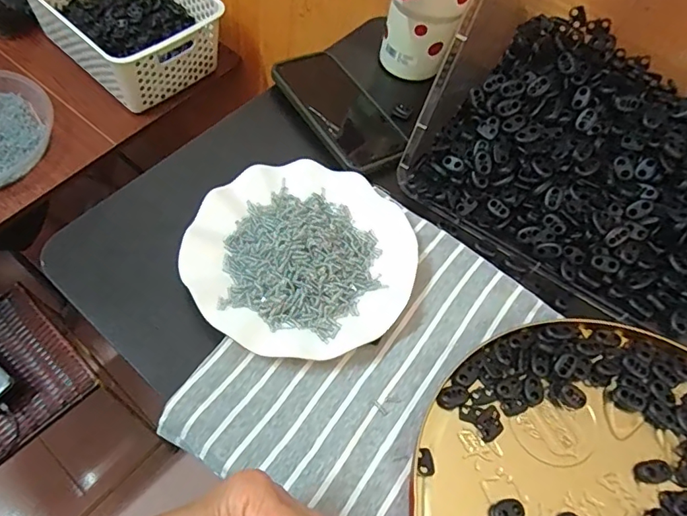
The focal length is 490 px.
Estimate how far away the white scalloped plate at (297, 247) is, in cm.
41.0
